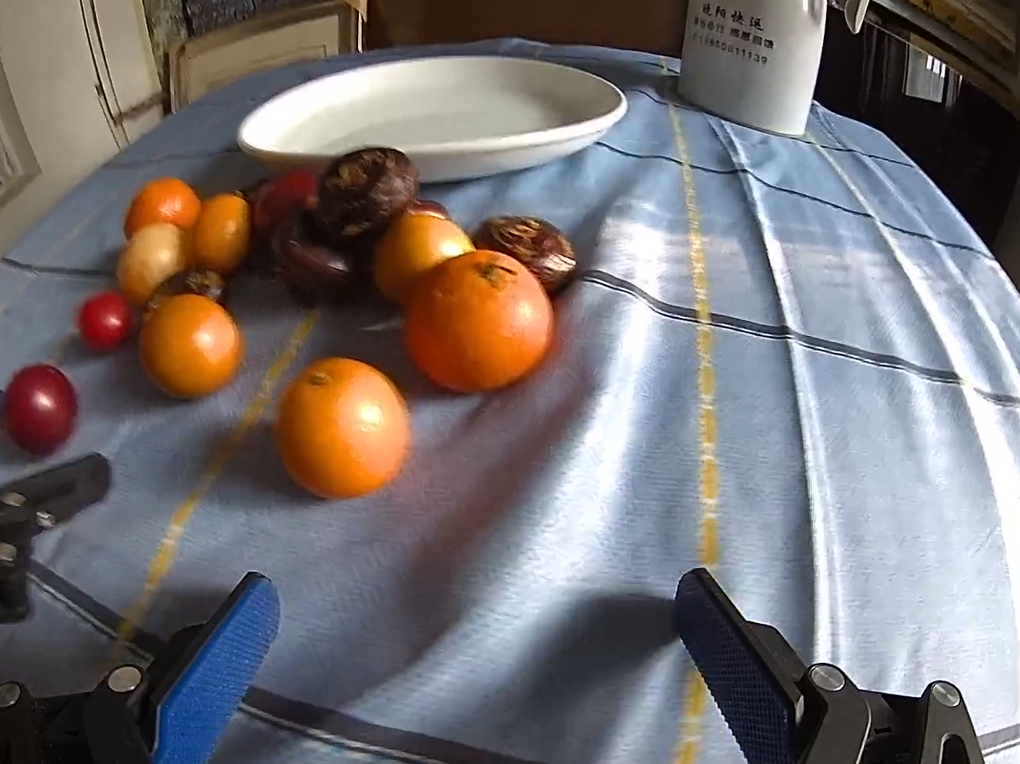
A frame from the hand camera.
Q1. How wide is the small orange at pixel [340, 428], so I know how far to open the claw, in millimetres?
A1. 35

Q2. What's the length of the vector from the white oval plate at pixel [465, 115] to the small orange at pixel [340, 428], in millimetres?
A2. 306

